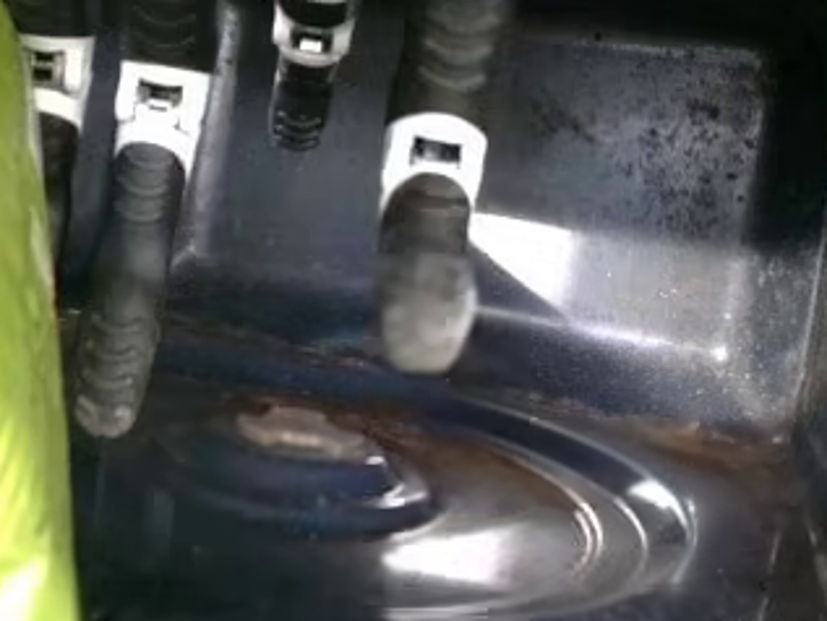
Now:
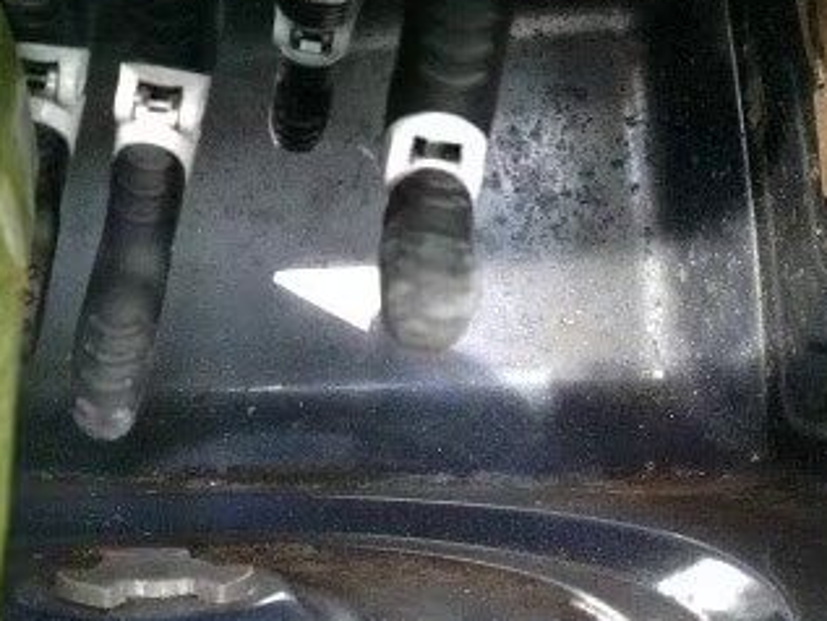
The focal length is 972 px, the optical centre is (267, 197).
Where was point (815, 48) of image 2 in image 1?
out of view
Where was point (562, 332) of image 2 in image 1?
[656, 303]
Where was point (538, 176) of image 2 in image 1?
[665, 173]
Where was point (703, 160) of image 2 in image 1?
[796, 192]
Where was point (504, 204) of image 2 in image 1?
[633, 191]
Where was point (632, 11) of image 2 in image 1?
[770, 52]
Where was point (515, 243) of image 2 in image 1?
[635, 224]
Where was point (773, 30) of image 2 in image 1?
out of view
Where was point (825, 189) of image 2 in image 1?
out of view
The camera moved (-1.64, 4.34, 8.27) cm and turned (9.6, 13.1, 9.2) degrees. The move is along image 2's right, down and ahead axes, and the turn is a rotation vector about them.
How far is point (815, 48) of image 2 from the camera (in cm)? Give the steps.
In image 1: out of view, so can't triangulate
Depth ~ 21.2 cm
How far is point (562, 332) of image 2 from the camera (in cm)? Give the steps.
In image 1: (656, 303)
Lens distortion: too large to triangulate
Depth ~ 29.9 cm
